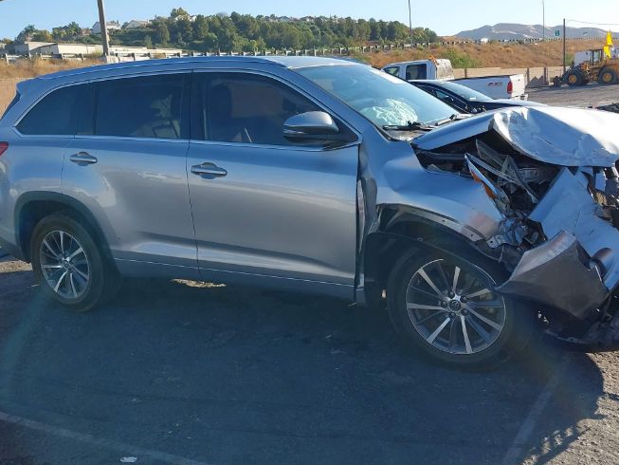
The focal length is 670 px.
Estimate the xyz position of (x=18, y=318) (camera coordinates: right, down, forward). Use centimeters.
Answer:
(-247, 73, 567)

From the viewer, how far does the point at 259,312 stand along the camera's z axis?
5.41 metres

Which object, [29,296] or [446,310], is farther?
[29,296]

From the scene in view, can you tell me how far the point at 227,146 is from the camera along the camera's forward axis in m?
4.74

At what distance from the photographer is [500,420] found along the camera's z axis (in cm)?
364

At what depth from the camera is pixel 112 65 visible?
18.0 feet

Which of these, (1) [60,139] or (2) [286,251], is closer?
(2) [286,251]

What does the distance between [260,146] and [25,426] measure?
2.28 metres

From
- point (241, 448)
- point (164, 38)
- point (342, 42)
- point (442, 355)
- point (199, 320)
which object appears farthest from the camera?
point (342, 42)

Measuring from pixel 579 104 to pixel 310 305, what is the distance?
79.9 ft

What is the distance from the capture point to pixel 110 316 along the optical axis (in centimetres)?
558

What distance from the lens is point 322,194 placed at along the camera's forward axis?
169 inches

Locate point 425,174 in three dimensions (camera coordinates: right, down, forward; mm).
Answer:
(701, -354, 4069)

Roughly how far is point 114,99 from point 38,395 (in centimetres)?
239

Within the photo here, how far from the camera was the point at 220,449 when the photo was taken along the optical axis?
3.54 m

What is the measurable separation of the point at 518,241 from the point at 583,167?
0.60 meters

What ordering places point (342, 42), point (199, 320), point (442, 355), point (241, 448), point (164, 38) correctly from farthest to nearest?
point (342, 42)
point (164, 38)
point (199, 320)
point (442, 355)
point (241, 448)

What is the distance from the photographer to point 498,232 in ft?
12.5

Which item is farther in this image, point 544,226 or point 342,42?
point 342,42

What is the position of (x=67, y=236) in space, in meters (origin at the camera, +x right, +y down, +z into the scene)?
(-2.04, 0.04, 5.61)

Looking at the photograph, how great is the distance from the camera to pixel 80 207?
5373 millimetres

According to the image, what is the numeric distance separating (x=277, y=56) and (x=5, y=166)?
2.65m

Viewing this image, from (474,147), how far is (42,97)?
3.76 metres
